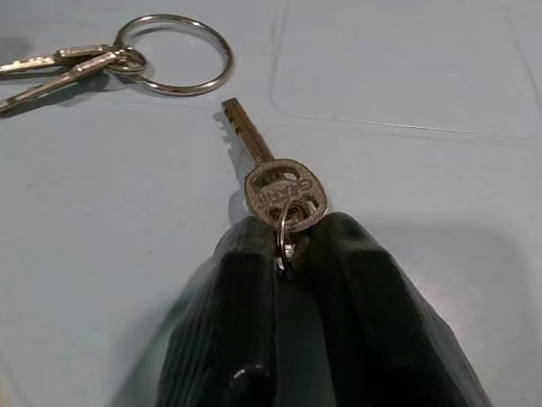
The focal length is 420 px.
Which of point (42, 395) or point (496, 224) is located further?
point (496, 224)

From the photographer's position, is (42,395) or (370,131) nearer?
(42,395)

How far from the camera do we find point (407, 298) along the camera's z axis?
0.225 ft

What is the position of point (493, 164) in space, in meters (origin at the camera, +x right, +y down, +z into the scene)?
(0.074, -0.013, 0.143)

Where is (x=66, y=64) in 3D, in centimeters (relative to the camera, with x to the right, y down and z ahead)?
(-6.3, -4.3, 13.1)

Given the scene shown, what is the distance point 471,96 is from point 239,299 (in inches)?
5.43

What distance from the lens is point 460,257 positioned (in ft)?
0.380

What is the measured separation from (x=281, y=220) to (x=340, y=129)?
45 mm

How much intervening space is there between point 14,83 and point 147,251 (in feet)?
0.242

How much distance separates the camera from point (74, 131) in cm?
12.1

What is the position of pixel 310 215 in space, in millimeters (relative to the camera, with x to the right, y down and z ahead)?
(10, 3, 112)

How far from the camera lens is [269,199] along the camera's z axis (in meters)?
0.117

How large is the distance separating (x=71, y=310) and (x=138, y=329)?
0.015 meters

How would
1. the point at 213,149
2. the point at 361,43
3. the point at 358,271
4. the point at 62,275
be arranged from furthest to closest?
1. the point at 361,43
2. the point at 213,149
3. the point at 62,275
4. the point at 358,271

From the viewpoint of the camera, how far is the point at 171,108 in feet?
0.435

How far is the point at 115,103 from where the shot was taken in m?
0.130

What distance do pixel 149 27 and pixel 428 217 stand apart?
0.118m

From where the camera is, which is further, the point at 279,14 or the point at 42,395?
the point at 279,14

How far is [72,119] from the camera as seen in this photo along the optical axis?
0.124 metres

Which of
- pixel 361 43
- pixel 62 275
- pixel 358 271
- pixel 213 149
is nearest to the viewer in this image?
pixel 358 271

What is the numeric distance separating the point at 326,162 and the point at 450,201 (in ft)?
0.129

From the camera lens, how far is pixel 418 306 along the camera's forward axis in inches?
2.69

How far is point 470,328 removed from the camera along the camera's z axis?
0.103 meters
